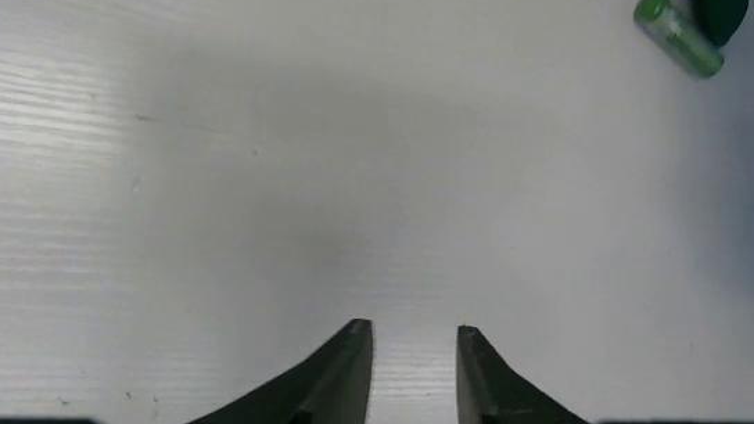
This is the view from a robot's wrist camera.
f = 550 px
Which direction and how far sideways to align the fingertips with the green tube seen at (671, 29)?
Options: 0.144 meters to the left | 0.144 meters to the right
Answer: 0.144 meters to the right
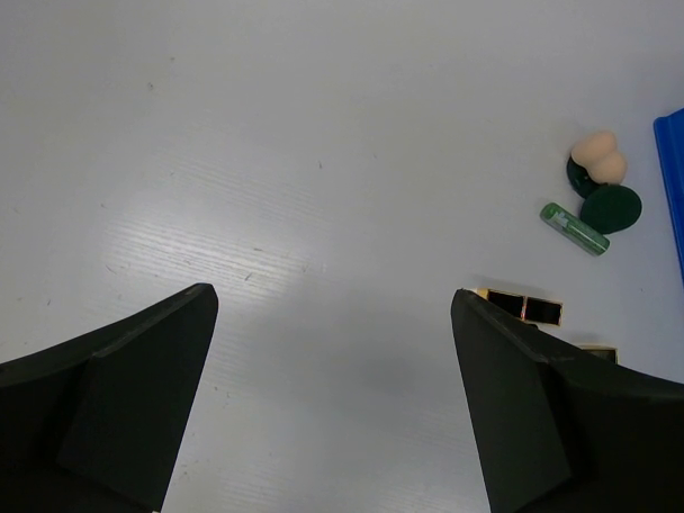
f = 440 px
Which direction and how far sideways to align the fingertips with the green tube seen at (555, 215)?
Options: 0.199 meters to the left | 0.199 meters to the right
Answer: 0.199 meters to the right
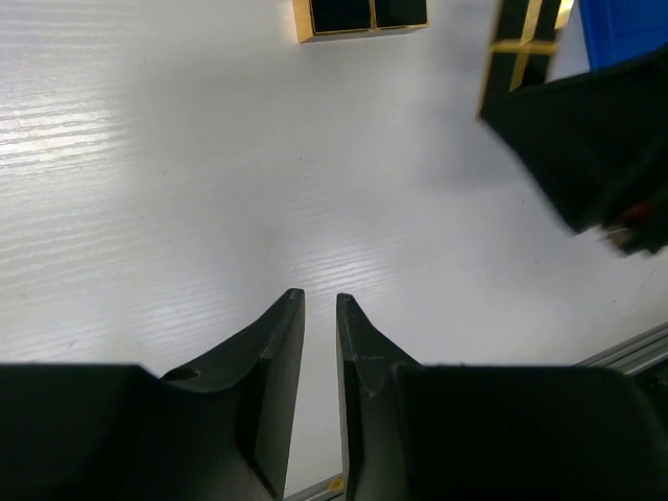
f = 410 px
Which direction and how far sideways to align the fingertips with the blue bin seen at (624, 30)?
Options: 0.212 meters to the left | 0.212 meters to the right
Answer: 0.212 meters to the right
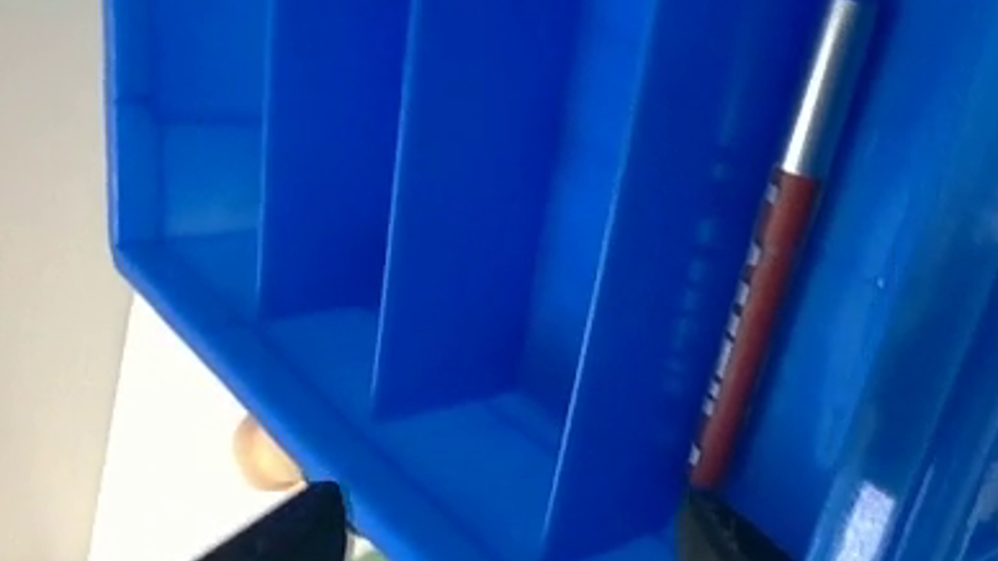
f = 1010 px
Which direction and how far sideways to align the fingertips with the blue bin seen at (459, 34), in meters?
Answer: 0.019 meters to the left
